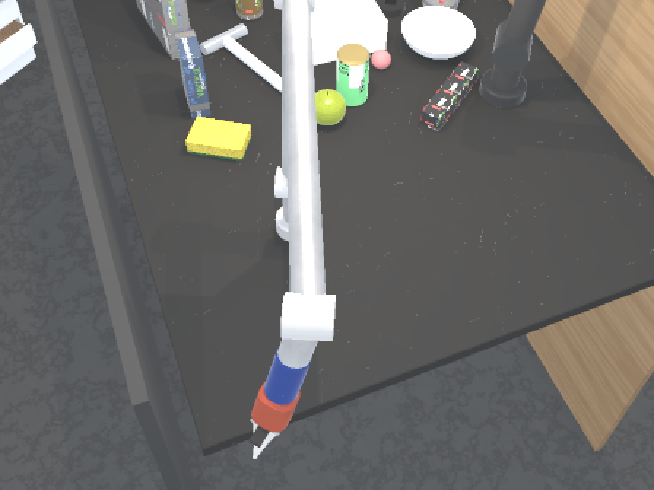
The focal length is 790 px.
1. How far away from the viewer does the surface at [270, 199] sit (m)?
1.50 metres
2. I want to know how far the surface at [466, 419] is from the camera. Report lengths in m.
2.23 metres
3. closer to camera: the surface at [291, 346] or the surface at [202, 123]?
the surface at [291, 346]
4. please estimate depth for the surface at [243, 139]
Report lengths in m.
1.54 metres
